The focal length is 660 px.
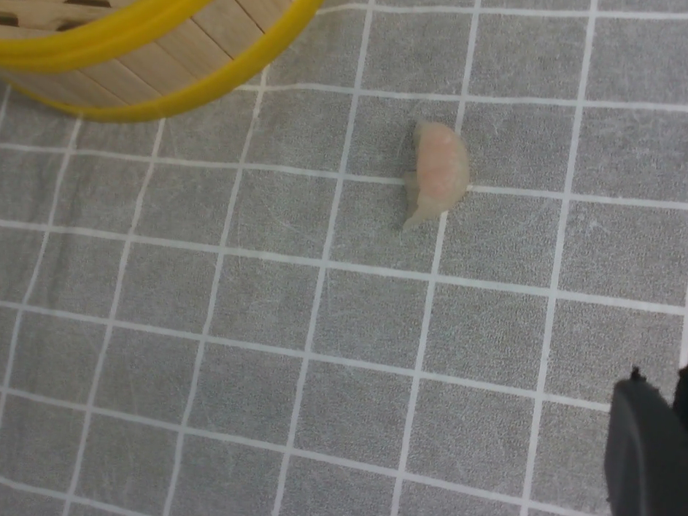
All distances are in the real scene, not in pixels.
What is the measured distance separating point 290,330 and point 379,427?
5.6 centimetres

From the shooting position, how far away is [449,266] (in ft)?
0.876

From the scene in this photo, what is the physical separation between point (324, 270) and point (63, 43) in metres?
0.136

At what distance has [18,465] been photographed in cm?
31.3

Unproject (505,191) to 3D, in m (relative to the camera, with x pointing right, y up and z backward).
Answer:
(0.066, 0.027, -0.266)

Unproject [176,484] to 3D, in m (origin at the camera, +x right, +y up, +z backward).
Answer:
(-0.070, -0.096, -0.285)

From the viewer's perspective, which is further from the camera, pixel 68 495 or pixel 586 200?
pixel 68 495

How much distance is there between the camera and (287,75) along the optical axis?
1.023 ft

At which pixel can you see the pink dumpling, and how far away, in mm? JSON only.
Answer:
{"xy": [436, 174], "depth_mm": 261}

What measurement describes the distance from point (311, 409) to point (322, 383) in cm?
1.1

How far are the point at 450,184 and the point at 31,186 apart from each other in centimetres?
21.5

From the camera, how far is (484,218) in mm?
267

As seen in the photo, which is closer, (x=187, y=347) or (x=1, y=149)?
(x=187, y=347)

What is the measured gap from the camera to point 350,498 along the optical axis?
0.852 feet

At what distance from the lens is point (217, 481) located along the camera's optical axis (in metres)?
0.280

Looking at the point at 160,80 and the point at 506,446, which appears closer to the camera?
the point at 506,446

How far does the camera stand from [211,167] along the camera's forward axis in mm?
315

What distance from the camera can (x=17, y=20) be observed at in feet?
1.096
